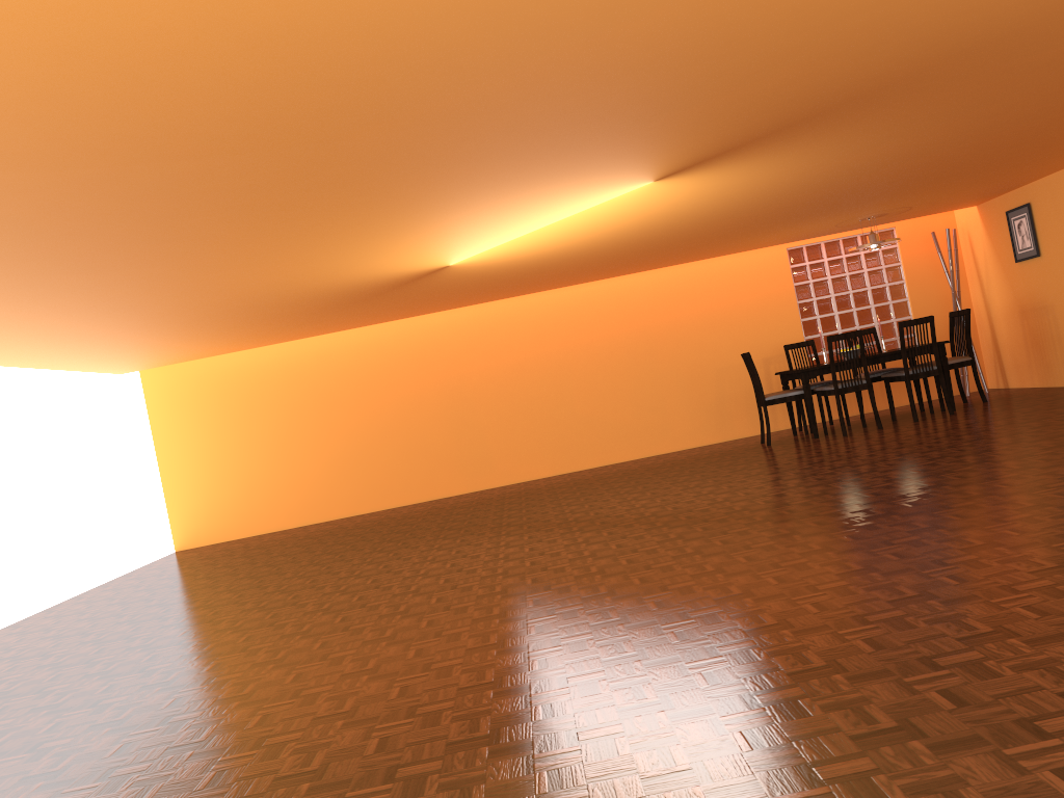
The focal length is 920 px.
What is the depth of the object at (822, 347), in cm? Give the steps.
Edge pixels: (820, 335), (825, 363)
Physical size ≈ 23.9 cm
Size in pixels = √((825 - 820)² + (363 - 335)²) = 28 px
Distance = focal length × physical size / size in pixels = 920 × 23.9 / 28 = 785.3 cm
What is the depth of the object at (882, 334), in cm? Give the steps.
Edge pixels: (884, 322), (884, 351)
Physical size ≈ 24.2 cm
Size in pixels = 351 - 322 = 29 px
Distance = focal length × physical size / size in pixels = 920 × 24.2 / 29 = 767.7 cm
